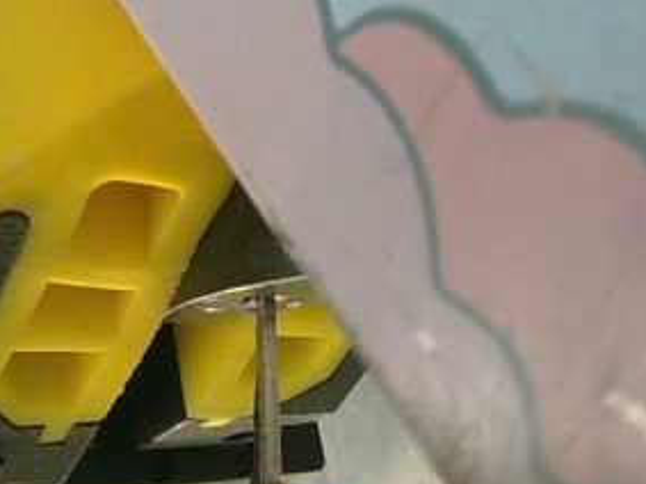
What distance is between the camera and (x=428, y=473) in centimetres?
24.4

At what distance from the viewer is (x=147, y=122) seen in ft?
0.255

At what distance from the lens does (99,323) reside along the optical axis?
0.094 m

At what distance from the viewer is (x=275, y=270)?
88 mm

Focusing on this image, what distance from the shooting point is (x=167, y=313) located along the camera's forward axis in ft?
0.333

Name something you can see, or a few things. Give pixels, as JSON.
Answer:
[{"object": "key", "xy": [270, 400]}]

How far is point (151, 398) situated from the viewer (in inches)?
4.84

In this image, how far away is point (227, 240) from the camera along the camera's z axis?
9.0 cm
